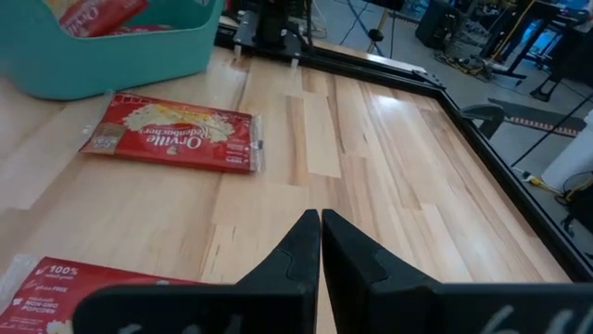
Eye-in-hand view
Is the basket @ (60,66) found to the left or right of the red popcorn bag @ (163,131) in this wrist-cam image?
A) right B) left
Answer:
B) left
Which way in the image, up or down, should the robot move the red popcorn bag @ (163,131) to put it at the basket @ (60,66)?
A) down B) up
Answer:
B) up
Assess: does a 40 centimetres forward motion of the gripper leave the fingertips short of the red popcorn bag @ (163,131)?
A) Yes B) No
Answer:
B) No
